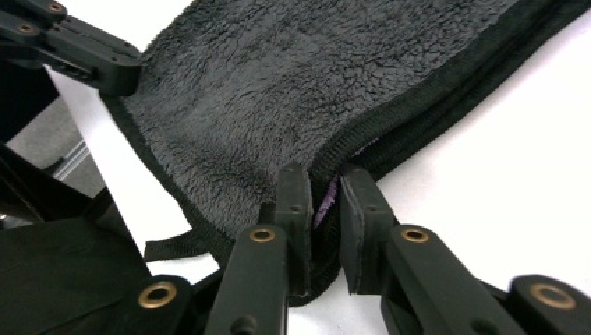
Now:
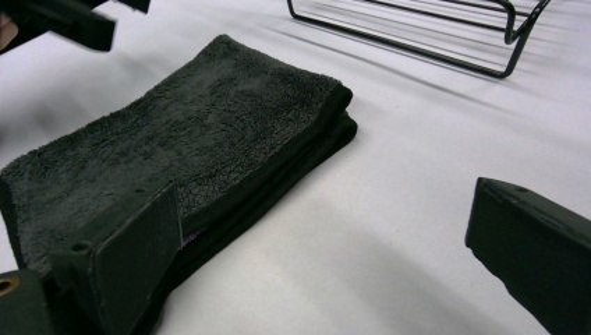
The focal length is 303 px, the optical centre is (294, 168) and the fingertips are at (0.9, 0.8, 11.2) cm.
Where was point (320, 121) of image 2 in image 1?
out of view
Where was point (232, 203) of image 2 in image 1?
[436, 90]
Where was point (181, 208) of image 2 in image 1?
[368, 94]
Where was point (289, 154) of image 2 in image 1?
[515, 24]
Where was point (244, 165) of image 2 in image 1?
[445, 42]
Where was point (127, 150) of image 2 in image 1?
[257, 41]
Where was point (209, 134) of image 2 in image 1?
[374, 7]
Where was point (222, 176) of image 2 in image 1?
[413, 57]
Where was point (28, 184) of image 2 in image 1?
[141, 98]
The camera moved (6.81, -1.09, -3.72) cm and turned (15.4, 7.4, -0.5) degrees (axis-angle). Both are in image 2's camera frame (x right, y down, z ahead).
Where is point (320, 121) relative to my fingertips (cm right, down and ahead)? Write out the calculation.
In image 1: out of view, so can't triangulate
Estimated depth ≈ 17.8 cm
Right of the camera = (x − centre x) × depth / focal length = (320 − 294) × 17.8 / 303 = 1.5 cm
Down from the camera = (y − centre y) × depth / focal length = (121 − 168) × 17.8 / 303 = -2.8 cm
Offset = (right, down, depth) − fingertips = (1.5, -2.8, 17.8) − (0.9, 0.8, 11.2) = (0.6, -3.6, 6.6) cm
Between the fingers? no
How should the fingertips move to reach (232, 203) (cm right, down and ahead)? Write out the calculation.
In image 1: (436, 90)
Lens distortion: small
With the camera's turn undone = (436, 90) rotated by (-15.4, -7.4, 0.5) degrees = (387, 176)
Parallax in x = 387 − 232 = 155 px
Pixels from centre = 387 − 294 = 93 px
Depth = (focal length × move right − pixels from centre × move ahead) / parallax = (303 × 6.81 − 93 × (-3.72)) / 155 = (2063.43 − (-345.96)) / 155 = 2409.39 / 155 = 15.5 cm
Right of the camera = (x − centre x) × depth / focal length = (232 − 294) × 15.5 / 303 = -3.2 cm
Down from the camera = (y − centre y) × depth / focal length = (203 − 168) × 15.5 / 303 = 1.8 cm
Offset = (right, down, depth) − fingertips = (-3.2, 1.8, 15.5) − (0.9, 0.8, 11.2) = (-4.1, 1.0, 4.3) cm
Between the fingers? no
